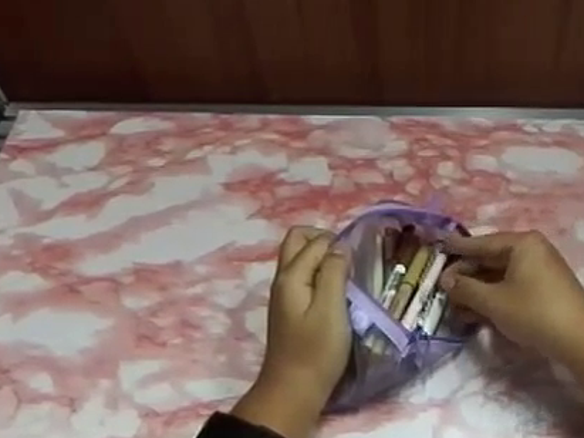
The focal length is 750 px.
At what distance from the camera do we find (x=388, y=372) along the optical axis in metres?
0.580

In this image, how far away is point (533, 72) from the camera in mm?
803

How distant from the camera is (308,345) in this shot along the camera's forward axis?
564mm

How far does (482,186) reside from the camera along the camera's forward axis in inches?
29.30

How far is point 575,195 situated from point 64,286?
496 mm

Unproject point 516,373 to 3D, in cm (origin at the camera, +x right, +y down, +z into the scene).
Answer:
(18.9, 13.0, 60.7)

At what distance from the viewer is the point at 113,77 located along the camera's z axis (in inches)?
35.41

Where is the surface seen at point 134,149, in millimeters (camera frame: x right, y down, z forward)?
(-161, -71, 839)

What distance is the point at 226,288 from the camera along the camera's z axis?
70.7cm

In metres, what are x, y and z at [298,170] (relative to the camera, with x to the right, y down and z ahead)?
(0.008, -0.050, 0.790)

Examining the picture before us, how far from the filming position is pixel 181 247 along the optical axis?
744 mm

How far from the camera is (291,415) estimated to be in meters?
0.559

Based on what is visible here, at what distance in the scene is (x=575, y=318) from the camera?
1.704 feet
